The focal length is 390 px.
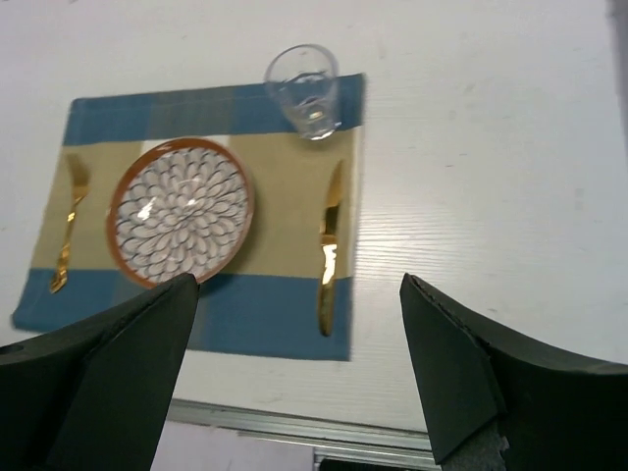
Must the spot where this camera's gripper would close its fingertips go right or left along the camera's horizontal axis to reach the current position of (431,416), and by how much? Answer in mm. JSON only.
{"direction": "right", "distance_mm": 41}

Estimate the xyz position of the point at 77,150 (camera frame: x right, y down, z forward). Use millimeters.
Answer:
(-370, -141, 592)

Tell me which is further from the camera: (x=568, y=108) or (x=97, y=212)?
(x=97, y=212)

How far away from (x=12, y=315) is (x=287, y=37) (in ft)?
1.85

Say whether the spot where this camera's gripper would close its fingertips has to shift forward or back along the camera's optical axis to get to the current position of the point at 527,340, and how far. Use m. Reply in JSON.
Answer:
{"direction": "back", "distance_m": 0.062}

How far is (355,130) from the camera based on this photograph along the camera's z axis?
0.50 meters

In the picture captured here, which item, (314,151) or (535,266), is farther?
(314,151)

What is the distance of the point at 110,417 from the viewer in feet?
0.29

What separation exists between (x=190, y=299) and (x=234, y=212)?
36.0 centimetres

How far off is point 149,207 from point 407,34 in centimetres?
42.5

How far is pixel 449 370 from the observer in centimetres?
9.8

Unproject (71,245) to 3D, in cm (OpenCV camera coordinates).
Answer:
(-35.0, 0.6, 54.8)

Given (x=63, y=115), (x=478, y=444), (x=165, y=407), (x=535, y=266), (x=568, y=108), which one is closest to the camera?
(x=478, y=444)

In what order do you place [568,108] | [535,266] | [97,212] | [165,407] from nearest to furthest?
[165,407] < [535,266] < [568,108] < [97,212]

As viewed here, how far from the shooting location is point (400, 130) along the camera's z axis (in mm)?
485

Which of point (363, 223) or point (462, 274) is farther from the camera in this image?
point (363, 223)

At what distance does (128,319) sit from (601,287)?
1.492 feet

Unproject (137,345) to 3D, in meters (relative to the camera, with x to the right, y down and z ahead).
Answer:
(-0.047, 0.028, 0.101)

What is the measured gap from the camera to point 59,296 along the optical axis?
0.53 meters

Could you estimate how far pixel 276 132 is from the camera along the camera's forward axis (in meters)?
0.52

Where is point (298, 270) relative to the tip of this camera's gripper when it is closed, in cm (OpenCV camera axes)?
(-1.2, 1.8, 31.6)

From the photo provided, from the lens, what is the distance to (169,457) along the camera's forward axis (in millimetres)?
442

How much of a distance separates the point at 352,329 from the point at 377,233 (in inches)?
4.57

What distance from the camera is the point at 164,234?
51.3 cm

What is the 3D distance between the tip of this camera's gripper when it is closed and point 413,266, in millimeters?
314

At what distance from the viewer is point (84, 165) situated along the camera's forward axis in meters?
0.58

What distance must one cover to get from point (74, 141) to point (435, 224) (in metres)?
0.56
